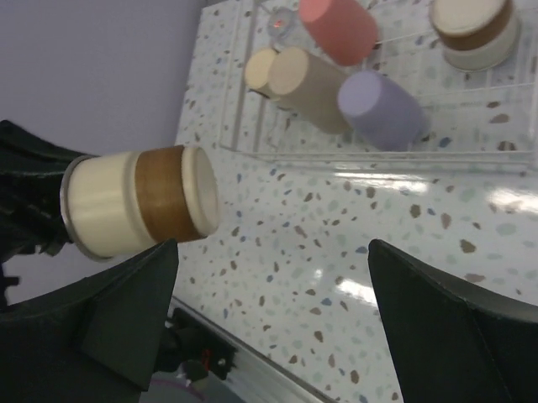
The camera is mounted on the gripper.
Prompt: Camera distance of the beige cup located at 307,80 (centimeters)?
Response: About 38.0 cm.

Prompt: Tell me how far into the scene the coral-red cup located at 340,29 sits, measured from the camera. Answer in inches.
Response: 16.5 in or so.

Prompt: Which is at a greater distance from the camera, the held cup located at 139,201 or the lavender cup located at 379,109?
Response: The more distant is the lavender cup.

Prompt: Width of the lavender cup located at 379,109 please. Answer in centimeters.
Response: Around 6.9 cm across.

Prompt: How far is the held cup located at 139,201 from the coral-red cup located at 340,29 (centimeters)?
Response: That's roughly 35.2 cm.

